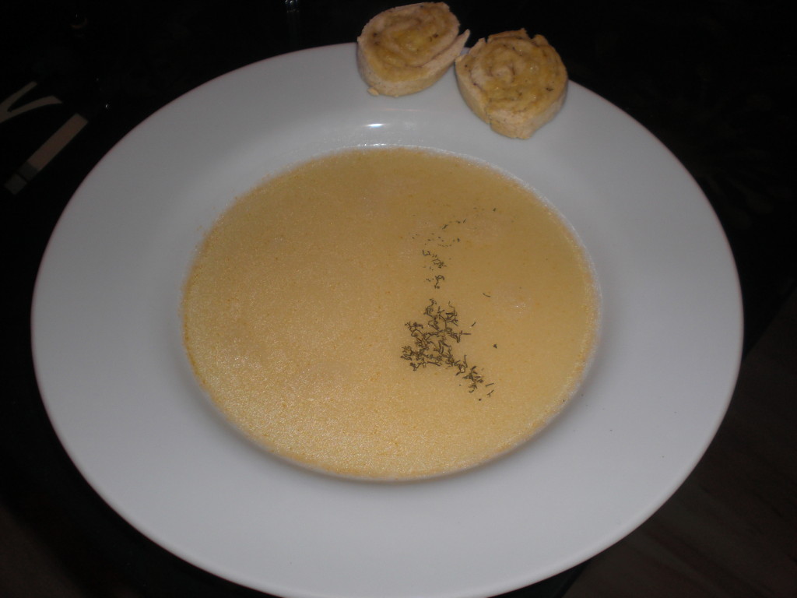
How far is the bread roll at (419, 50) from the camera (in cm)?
41.0
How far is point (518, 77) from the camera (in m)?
0.39
